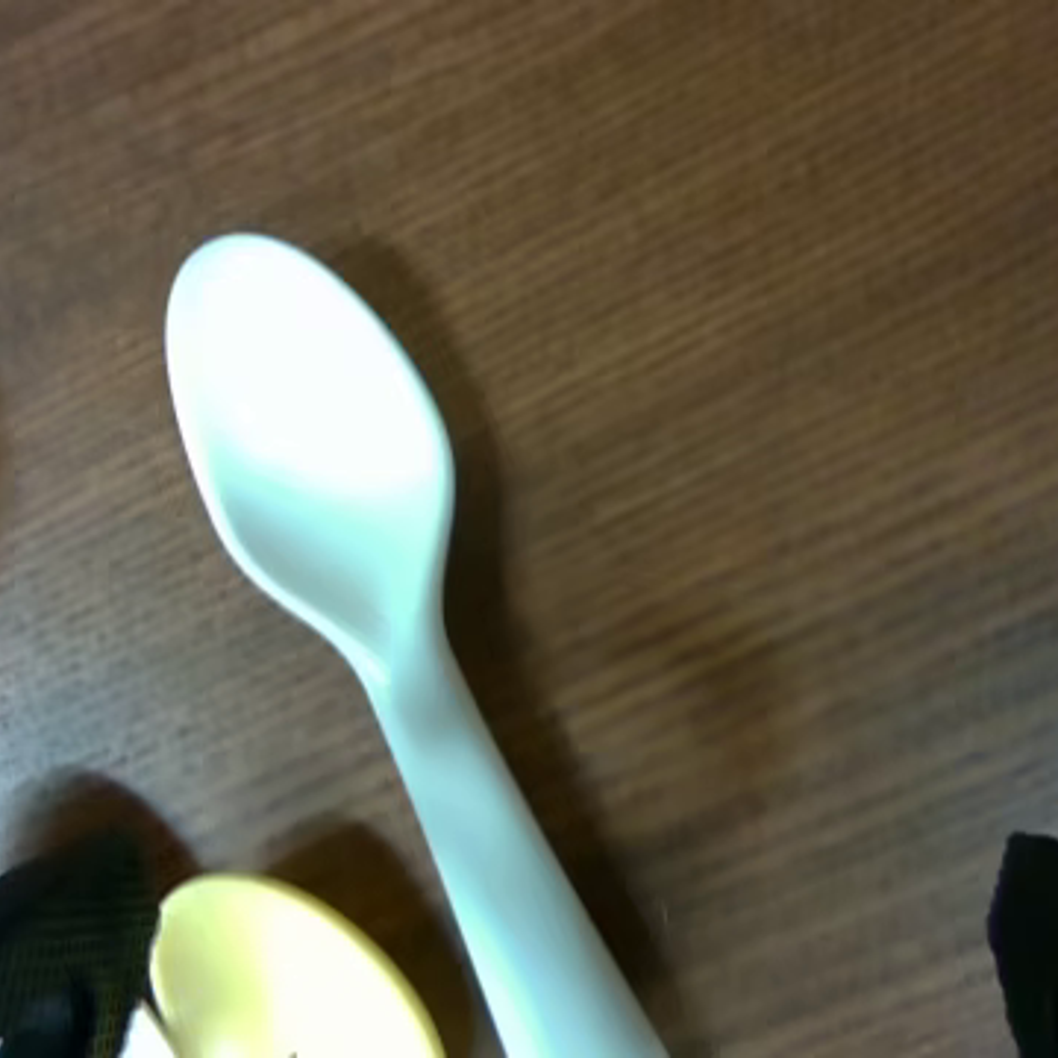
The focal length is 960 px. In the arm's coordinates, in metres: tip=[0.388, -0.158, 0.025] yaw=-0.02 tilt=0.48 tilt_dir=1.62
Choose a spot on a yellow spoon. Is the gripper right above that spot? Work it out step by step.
Yellow spoon: pixel (280, 985)
Where the gripper would land: (579, 791)
Offset right in the picture ≈ -0.040 m
Offset up in the picture ≈ -0.026 m
Picture right, in the arm's axes = (cos(yaw), sin(yaw)) = (cos(-0.02), sin(-0.02)) = (1.000, -0.020)
Picture up, in the arm's axes = (-sin(yaw), cos(yaw)) = (0.020, 1.000)
Move = offset right × picture right + offset up × picture up = -0.040 × (1.000, -0.020) + (-0.026) × (0.020, 1.000) = (-0.041, -0.025) m
New position = tip + move = (0.388, -0.158) + (-0.041, -0.025) = (0.347, -0.183) m
Distance to move = √((-0.041)² + (-0.025)²) = 0.048 m
Lined up (within 0.02 m)? 0.048 ≥ 0.02, so no
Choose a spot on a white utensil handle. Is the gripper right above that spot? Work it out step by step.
White utensil handle: pixel (562, 1003)
Where the gripper would land: (579, 791)
Offset right in the picture ≈ -0.002 m
Offset up in the picture ≈ -0.026 m
Picture right, in the arm's axes = (cos(yaw), sin(yaw)) = (cos(-0.02), sin(-0.02)) = (1.000, -0.020)
Picture up, in the arm's axes = (-sin(yaw), cos(yaw)) = (0.020, 1.000)
Move = offset right × picture right + offset up × picture up = -0.002 × (1.000, -0.020) + (-0.026) × (0.020, 1.000) = (-0.003, -0.026) m
New position = tip + move = (0.388, -0.158) + (-0.003, -0.026) = (0.385, -0.184) m
Distance to move = √((-0.003)² + (-0.026)²) = 0.026 m
Lined up (within 0.02 m)? 0.026 ≥ 0.02, so no
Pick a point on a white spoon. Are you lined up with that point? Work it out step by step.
White spoon: pixel (315, 436)
Where the gripper would land: (579, 791)
Offset right in the picture ≈ -0.037 m
Offset up in the picture ≈ 0.049 m
Picture right, in the arm's axes = (cos(yaw), sin(yaw)) = (cos(-0.02), sin(-0.02)) = (1.000, -0.020)
Picture up, in the arm's axes = (-sin(yaw), cos(yaw)) = (0.020, 1.000)
Move = offset right × picture right + offset up × picture up = -0.037 × (1.000, -0.020) + 0.049 × (0.020, 1.000) = (-0.036, 0.050) m
New position = tip + move = (0.388, -0.158) + (-0.036, 0.050) = (0.352, -0.108) m
Distance to move = √((-0.036)² + 0.050²) = 0.062 m
Lined up (within 0.02 m)? 0.062 ≥ 0.02, so no
